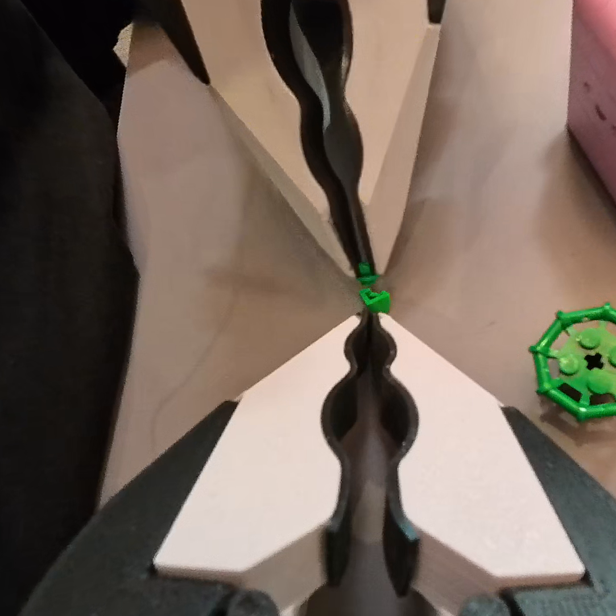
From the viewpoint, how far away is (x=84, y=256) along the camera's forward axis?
20.9 centimetres

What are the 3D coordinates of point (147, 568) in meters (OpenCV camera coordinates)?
(-0.022, 0.037, 0.064)

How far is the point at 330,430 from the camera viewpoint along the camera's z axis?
9.4 centimetres

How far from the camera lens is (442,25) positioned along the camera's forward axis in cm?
18.2

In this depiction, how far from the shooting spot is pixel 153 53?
0.885ft

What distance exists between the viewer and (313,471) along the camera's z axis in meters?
0.077

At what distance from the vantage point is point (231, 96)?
0.430 ft

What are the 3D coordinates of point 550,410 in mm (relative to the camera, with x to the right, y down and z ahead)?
(69, 29, 119)

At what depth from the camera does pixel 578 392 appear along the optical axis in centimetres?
10.9

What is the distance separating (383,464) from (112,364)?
0.123 m

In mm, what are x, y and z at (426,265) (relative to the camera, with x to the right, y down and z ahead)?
(41, -13, 152)

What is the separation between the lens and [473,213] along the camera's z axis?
150mm

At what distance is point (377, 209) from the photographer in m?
0.131
